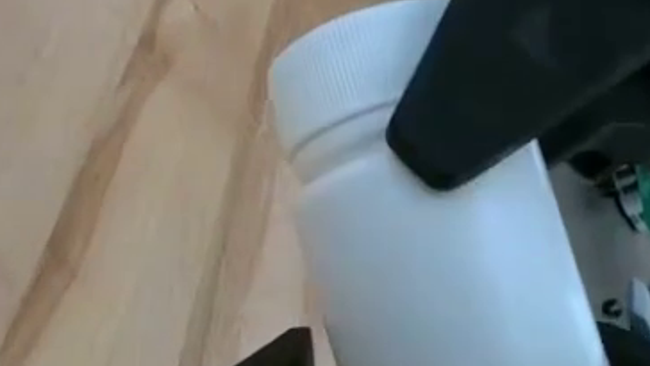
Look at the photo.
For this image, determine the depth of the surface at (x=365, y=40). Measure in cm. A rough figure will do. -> About 8cm
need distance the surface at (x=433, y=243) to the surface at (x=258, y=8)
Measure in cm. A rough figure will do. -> About 23cm
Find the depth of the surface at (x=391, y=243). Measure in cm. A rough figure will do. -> About 8cm
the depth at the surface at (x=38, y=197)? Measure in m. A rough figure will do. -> About 0.17m
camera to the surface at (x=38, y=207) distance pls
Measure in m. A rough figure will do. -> About 0.17m
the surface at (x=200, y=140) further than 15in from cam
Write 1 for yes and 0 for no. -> 0
